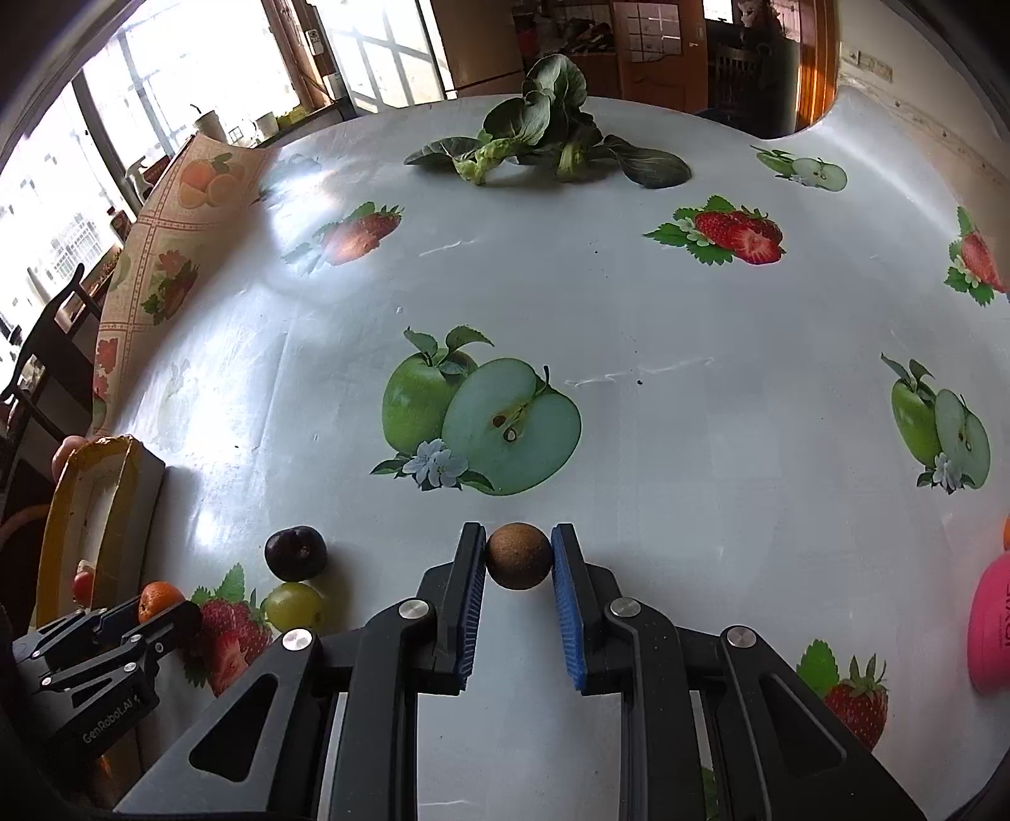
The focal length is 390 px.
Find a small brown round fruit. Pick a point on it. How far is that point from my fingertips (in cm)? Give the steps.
Where the fingertips would meet: pixel (517, 541), depth ≈ 12.9 cm
Small brown round fruit: pixel (521, 559), depth ≈ 10.6 cm
Ahead = object depth - fingertip depth = 10.6 - 12.9 = -2.3 cm
Right of the fingertips ≈ 0.1 cm
Down from the fingertips ≈ -0.1 cm
Total distance = √(ahead² + right² + down²) = √((-2.3)² + 0.1² + (-0.1)²) = 2.3 cm
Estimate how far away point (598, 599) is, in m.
0.082
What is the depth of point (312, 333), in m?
0.204
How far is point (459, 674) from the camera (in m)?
0.065
